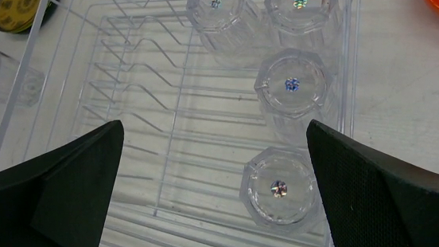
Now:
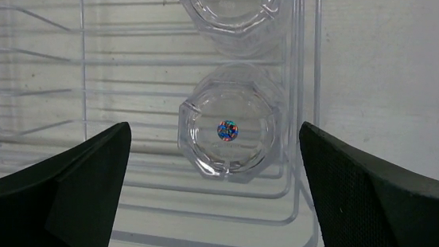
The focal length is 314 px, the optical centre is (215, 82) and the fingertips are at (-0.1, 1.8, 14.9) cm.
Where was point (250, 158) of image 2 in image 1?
[294, 215]
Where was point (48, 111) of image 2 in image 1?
[132, 170]
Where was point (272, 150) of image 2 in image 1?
[312, 209]
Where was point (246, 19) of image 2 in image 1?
[301, 108]
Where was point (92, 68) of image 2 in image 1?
[175, 141]
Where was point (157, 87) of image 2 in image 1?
[224, 164]
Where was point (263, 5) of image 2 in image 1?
[313, 100]
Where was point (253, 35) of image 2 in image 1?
[304, 119]
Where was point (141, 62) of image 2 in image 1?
[214, 142]
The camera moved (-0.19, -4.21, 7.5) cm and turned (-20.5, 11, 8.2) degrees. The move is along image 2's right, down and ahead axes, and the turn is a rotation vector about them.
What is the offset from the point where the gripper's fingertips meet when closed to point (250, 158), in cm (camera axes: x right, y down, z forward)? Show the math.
Match in image 1: (294, 215)
Lens distortion: small
Corrected for the turn = (294, 215) rotated by (20.5, -11, -8.2) degrees = (237, 86)
Shift in y = 86 - 158 = -72 px
Pixels from centre = 86 - 82 = 4 px
Depth = (focal length · move down - pixels from centre · move ahead) / shift = (314 · (-4.21) - 4 · 7.5) / (-72) = (-1321.94 - 30) / (-72) = -1351.94 / (-72) = 18.8 cm
Right of the camera = (x - centre x) · depth / focal length = (250 - 215) · 18.8 / 314 = 2.1 cm
Down from the camera = (y - centre y) · depth / focal length = (158 - 82) · 18.8 / 314 = 4.6 cm
From the fingertips = (right, down, depth) - fingertips = (2.1, 4.6, 18.8) - (-0.1, 1.8, 14.9) = (2.2, 2.8, 3.9) cm
Between the fingers? no
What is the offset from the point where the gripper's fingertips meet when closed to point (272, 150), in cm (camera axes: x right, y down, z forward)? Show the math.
Match in image 1: (312, 209)
Lens distortion: small
Corrected for the turn = (312, 209) rotated by (20.5, -11, -8.2) degrees = (252, 79)
Shift in y = 79 - 150 = -71 px
Pixels from centre = 79 - 82 = -3 px
Depth = (focal length · move down - pixels from centre · move ahead) / shift = (314 · (-4.21) - (-3) · 7.5) / (-71) = (-1321.94 - (-22.5)) / (-71) = -1299.44 / (-71) = 18.3 cm
Right of the camera = (x - centre x) · depth / focal length = (272 - 215) · 18.3 / 314 = 3.3 cm
Down from the camera = (y - centre y) · depth / focal length = (150 - 82) · 18.3 / 314 = 4.0 cm
From the fingertips = (right, down, depth) - fingertips = (3.3, 4.0, 18.3) - (-0.1, 1.8, 14.9) = (3.4, 2.2, 3.4) cm
Between the fingers? no
